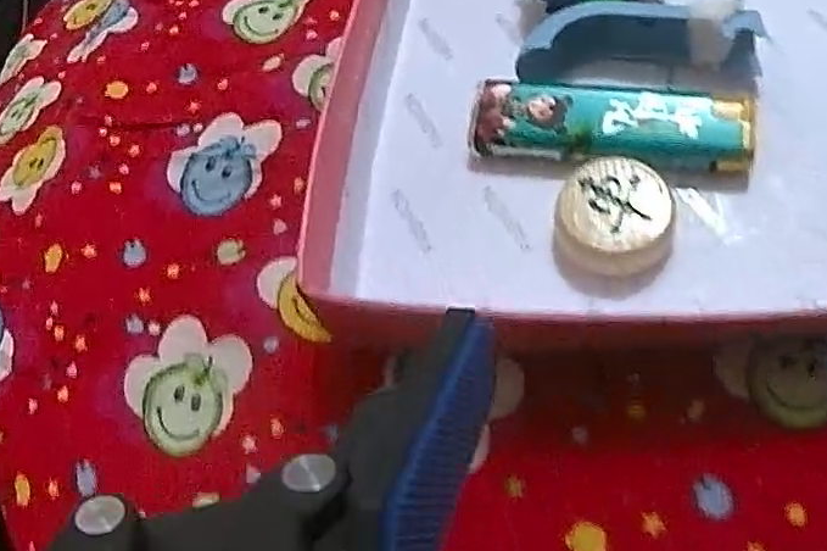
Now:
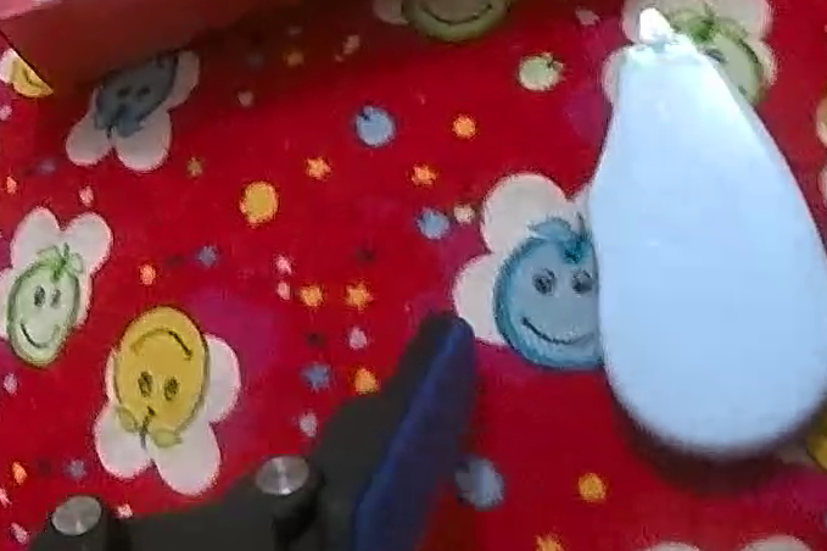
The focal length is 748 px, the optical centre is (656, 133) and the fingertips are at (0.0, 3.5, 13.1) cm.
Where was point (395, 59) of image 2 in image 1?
[736, 434]
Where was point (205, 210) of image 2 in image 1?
[527, 534]
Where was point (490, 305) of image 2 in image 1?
out of view
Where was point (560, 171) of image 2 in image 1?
out of view
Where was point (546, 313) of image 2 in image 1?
out of view
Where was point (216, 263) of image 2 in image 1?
out of view
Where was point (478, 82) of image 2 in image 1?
[811, 473]
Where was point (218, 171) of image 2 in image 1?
[543, 499]
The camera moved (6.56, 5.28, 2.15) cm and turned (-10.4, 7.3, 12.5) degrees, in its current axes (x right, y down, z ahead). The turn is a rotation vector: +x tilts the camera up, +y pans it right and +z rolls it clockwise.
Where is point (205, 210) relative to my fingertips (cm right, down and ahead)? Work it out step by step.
In image 1: (527, 534)
Lens distortion: too large to triangulate
Depth ~ 13.9 cm
Right of the camera ~ -9.7 cm
Down from the camera ~ 1.6 cm
From the fingertips = (right, down, depth) - fingertips = (-9.7, 1.6, 13.9) - (0.0, 3.5, 13.1) = (-9.7, -1.9, 0.8) cm
Between the fingers? no
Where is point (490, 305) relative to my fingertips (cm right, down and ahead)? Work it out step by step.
In image 1: out of view, so can't triangulate
Depth ~ 13.2 cm
Right of the camera = (x - centre x) * depth / focal length = (490 - 656) * 13.2 / 748 = -2.9 cm
Down from the camera = (y - centre y) * depth / focal length = (305 - 133) * 13.2 / 748 = 3.0 cm
From the fingertips = (right, down, depth) - fingertips = (-2.9, 3.0, 13.2) - (0.0, 3.5, 13.1) = (-2.9, -0.5, 0.1) cm
Between the fingers? maybe
